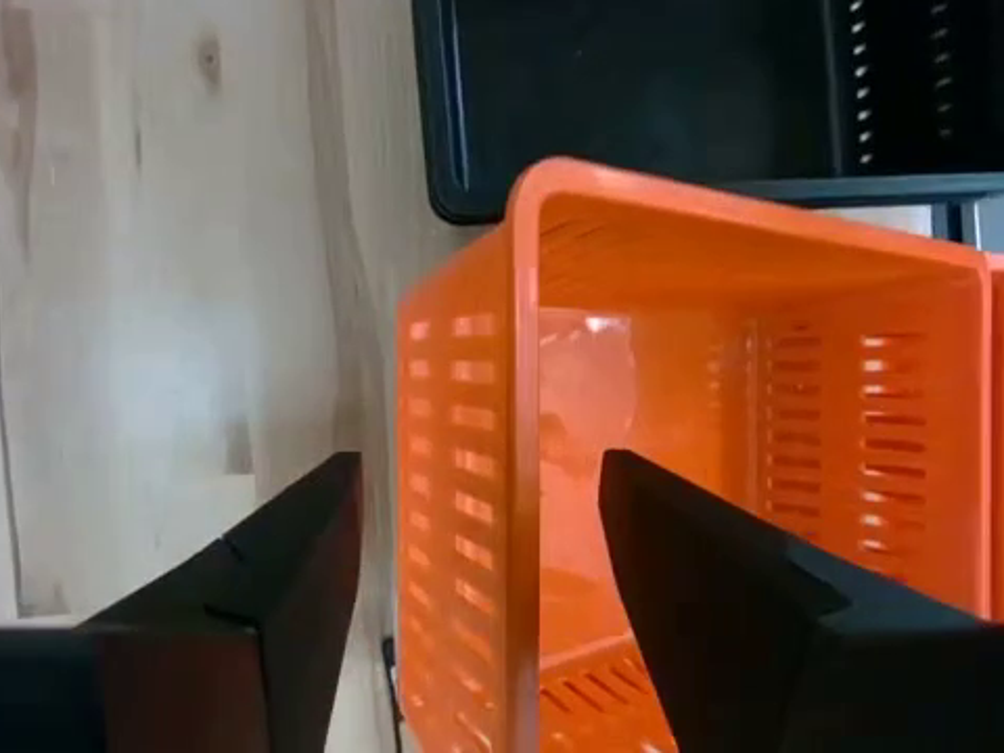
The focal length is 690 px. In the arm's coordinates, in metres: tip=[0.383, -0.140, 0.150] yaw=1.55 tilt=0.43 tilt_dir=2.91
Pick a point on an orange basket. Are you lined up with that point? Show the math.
Orange basket: at (728, 373)
Going straight down, the gripper lands at: (501, 492)
Offset right in the image ≈ 0.092 m
Offset up in the image ≈ 0.026 m
Image right, in the arm's axes = (cos(yaw), sin(yaw)) = (cos(1.55), sin(1.55)) = (0.021, 1.000)
Image up, in the arm's axes = (-sin(yaw), cos(yaw)) = (-1.000, 0.021)
Move = offset right * image right + offset up * image up = 0.092 * (0.021, 1.000) + 0.026 * (-1.000, 0.021) = (-0.024, 0.093) m
Target = tip + move = (0.383, -0.140) + (-0.024, 0.093) = (0.359, -0.047) m
Distance to move = sqrt((-0.024)^2 + 0.093^2) = 0.096 m
Lined up (within 0.02 m)? 0.096 >= 0.02, so no
